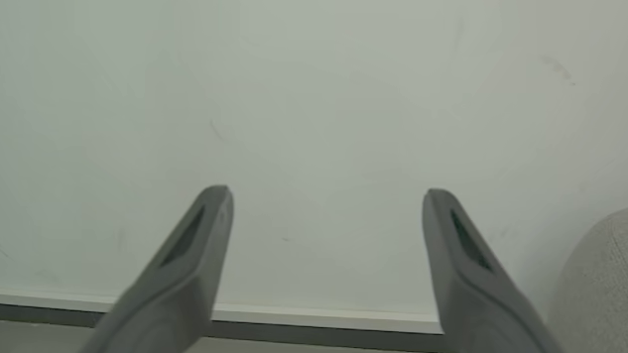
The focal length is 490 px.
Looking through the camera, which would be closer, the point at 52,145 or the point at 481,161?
the point at 481,161

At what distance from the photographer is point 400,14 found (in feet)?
1.774

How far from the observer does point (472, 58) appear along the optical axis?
544 mm

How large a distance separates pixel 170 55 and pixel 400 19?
11.71 inches

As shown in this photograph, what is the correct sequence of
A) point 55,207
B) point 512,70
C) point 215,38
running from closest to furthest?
point 512,70 < point 215,38 < point 55,207

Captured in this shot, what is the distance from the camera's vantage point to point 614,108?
53.0cm

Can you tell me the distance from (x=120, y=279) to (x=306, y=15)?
0.556 m

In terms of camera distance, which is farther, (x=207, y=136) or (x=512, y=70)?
(x=207, y=136)

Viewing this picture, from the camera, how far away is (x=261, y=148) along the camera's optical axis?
661mm

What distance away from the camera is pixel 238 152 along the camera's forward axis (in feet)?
2.205

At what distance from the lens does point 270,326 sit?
31.54 inches

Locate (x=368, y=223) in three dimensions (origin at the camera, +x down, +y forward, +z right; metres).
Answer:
(0.065, 0.675, 0.072)

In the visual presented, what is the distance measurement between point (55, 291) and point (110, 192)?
27.8cm

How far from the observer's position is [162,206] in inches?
29.35

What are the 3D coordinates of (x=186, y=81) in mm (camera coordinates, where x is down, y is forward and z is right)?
(-126, 641, -172)

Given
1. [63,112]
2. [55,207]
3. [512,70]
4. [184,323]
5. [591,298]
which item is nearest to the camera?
[184,323]

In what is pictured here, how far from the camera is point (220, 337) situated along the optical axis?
833 millimetres

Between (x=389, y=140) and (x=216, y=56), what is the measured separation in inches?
9.58

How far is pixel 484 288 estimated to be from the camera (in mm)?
80

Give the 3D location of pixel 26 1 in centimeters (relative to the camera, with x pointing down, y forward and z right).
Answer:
(-23.4, 64.4, -38.6)

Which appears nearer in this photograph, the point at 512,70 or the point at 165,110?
the point at 512,70

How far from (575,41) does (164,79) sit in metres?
0.504

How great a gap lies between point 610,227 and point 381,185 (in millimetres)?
281
